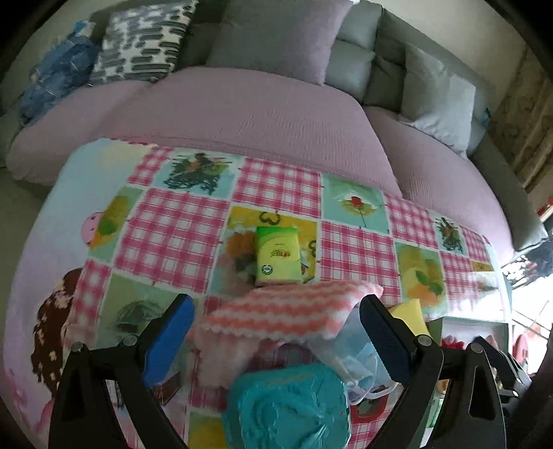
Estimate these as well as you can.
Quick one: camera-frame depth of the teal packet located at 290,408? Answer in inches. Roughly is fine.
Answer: 4
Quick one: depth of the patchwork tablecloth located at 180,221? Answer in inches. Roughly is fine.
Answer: 10
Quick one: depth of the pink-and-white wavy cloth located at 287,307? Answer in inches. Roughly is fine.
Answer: 7
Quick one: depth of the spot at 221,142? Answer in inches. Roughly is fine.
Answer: 14
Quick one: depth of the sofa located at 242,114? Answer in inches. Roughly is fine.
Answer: 16
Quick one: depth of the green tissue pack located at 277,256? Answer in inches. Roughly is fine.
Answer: 9
